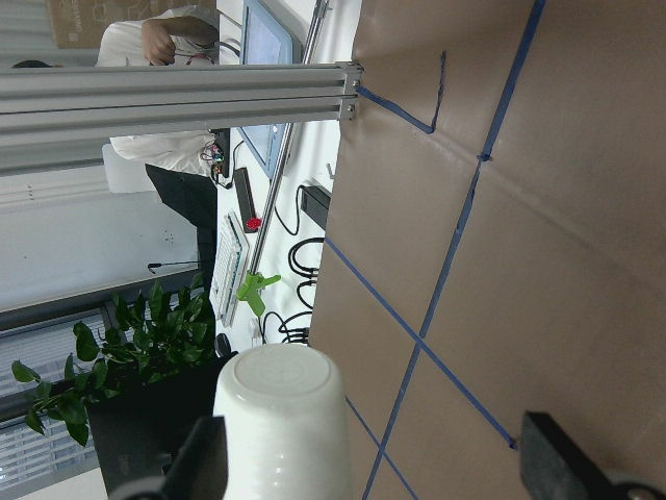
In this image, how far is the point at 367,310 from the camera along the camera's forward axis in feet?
2.28

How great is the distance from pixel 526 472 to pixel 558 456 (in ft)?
0.09

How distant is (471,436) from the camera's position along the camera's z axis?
0.56 metres

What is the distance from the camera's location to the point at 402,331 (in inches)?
24.96

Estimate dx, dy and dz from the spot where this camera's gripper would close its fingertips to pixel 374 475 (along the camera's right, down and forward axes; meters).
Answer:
(0.051, 0.307, 0.623)

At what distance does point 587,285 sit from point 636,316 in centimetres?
4.2

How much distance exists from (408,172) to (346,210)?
0.501 ft

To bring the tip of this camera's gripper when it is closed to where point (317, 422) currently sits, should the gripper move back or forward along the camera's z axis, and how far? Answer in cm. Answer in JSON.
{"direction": "forward", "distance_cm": 4.1}

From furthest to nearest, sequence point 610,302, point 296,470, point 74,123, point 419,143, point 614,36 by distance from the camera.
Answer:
point 419,143 → point 74,123 → point 610,302 → point 614,36 → point 296,470

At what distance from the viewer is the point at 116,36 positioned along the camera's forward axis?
1437mm

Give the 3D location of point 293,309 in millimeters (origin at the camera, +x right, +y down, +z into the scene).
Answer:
(-94, 136, 1103)

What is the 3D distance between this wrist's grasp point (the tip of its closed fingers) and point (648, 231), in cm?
29.2

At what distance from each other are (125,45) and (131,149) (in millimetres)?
305

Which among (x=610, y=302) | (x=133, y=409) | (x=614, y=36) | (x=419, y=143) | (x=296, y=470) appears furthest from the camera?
(x=133, y=409)

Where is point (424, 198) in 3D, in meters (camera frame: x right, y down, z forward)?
(0.100, -0.058, 0.545)

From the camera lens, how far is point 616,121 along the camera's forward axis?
350 mm

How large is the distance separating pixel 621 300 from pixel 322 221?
1.773 ft

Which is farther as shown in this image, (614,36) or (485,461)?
(485,461)

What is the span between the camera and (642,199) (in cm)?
34.6

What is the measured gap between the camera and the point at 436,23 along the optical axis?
476mm

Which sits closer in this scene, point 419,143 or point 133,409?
point 419,143

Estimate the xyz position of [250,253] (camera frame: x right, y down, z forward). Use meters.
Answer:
(-0.224, 0.009, 1.276)

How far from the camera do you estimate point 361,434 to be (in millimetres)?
793

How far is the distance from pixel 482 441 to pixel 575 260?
25.4cm

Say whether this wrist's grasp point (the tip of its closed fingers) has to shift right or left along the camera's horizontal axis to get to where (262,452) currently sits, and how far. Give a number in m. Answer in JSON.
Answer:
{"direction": "left", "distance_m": 0.041}

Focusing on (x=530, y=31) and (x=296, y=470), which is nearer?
(x=296, y=470)

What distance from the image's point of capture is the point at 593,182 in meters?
0.37
